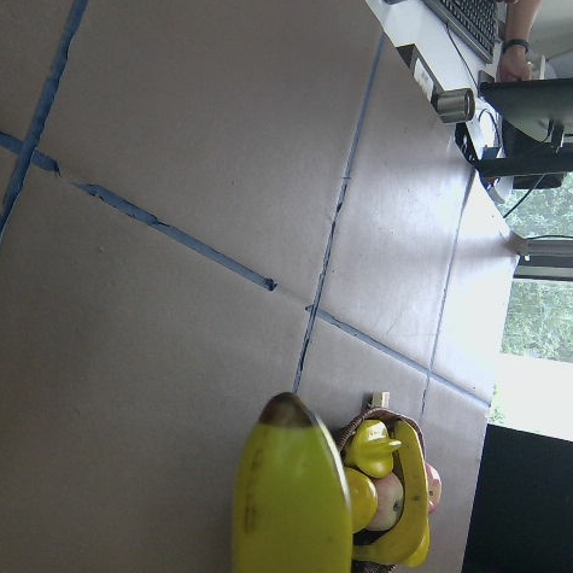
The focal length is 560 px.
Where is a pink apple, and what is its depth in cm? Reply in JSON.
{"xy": [390, 487], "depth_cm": 71.3}
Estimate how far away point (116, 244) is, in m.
0.447
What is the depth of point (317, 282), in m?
0.680
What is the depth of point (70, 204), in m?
0.413
